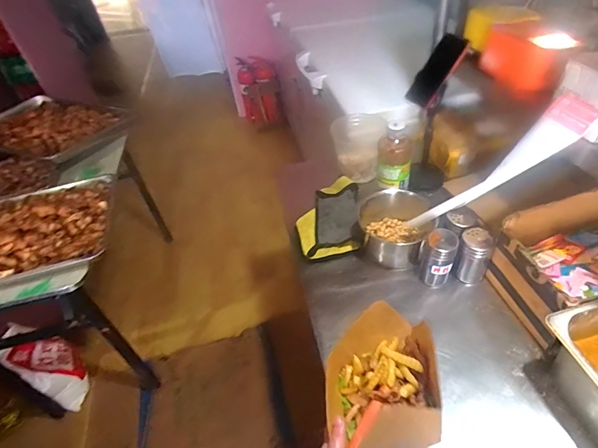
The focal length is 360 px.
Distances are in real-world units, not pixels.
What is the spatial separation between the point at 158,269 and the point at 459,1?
1.676 m

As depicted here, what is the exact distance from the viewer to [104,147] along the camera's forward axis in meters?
1.494

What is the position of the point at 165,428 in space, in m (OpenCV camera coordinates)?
(-0.481, 0.749, 1.388)

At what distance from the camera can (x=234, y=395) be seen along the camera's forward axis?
1391mm

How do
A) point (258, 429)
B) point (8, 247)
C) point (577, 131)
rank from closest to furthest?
point (577, 131)
point (8, 247)
point (258, 429)

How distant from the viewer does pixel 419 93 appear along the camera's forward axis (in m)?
0.888

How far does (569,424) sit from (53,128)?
172.9 cm

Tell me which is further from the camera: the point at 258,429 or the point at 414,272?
the point at 258,429

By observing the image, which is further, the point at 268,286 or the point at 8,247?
the point at 268,286

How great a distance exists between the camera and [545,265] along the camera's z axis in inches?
26.41

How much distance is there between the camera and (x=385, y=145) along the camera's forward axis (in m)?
0.806

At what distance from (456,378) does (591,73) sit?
0.569 m

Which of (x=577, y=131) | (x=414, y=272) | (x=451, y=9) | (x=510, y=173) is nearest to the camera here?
(x=577, y=131)

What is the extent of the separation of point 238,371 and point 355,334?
966 millimetres

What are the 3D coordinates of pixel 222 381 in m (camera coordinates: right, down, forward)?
(-0.287, 0.607, 1.437)

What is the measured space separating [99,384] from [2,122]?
1.107 metres

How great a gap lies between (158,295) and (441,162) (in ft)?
4.951

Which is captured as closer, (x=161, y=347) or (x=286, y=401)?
(x=286, y=401)

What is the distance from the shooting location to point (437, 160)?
1007 millimetres

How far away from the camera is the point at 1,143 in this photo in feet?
5.112

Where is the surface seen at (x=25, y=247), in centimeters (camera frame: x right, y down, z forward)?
(-71.4, 6.1, 103.2)

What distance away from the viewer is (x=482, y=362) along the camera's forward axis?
2.124ft

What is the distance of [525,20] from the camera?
0.780 meters
